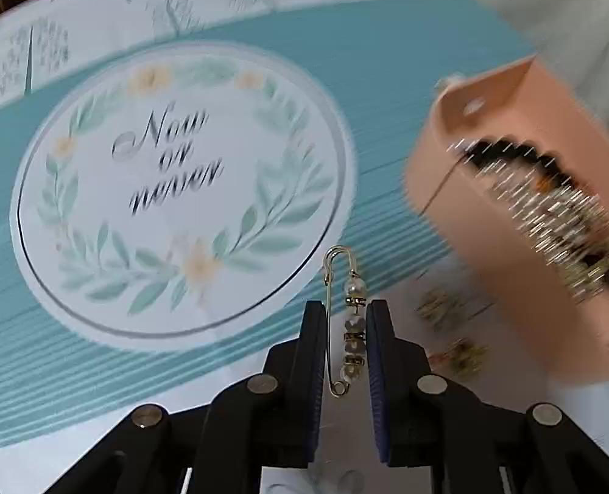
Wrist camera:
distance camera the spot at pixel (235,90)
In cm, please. About 21 centimeters.
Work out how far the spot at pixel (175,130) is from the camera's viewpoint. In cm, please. I'd estimate 20 centimeters.
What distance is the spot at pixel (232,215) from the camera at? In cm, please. Roughly 18 centimeters from the viewpoint.
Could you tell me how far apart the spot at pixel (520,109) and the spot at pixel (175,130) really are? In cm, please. That's roughly 23 centimeters.
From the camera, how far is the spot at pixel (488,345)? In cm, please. About 16 centimeters from the camera.
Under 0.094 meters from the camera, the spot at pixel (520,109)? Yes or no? No
